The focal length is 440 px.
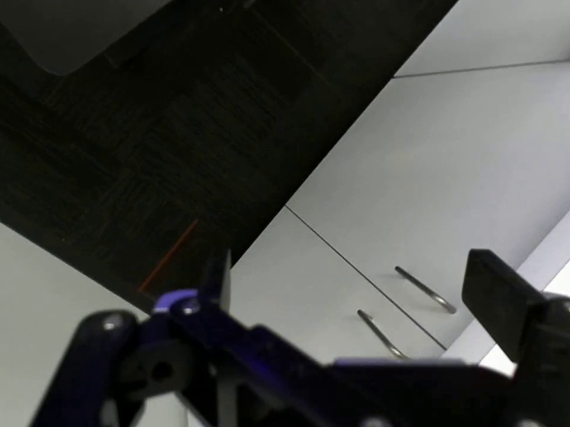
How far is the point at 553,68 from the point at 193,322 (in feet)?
2.457

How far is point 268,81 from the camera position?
123.7 centimetres

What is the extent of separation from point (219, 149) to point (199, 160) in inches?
2.54

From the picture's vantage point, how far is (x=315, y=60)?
49.38 inches

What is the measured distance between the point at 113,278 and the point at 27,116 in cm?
50.7

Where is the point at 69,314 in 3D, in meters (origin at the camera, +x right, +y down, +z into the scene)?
(-0.498, 0.233, 0.984)

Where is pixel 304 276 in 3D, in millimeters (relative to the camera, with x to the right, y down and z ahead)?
(37, 122, 849)

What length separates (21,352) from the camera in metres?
0.746

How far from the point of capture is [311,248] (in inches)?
35.58

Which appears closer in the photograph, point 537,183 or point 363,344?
point 537,183

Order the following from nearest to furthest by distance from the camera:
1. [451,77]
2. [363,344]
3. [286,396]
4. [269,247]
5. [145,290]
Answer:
[286,396] → [363,344] → [451,77] → [269,247] → [145,290]

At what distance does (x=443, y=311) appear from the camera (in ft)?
1.723

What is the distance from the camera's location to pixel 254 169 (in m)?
1.295

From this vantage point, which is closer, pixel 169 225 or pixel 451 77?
pixel 451 77

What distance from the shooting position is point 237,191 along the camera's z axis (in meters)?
1.303

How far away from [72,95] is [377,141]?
796 mm

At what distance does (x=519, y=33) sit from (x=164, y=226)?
981mm

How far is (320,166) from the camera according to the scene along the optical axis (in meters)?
1.184

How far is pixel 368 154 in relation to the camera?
0.989 metres

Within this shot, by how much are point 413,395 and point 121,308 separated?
49.78 inches

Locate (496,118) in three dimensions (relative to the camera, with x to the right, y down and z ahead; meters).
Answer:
(0.330, -0.148, 0.699)

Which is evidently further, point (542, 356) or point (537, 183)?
point (537, 183)

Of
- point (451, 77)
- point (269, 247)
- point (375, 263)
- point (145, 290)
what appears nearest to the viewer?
point (375, 263)
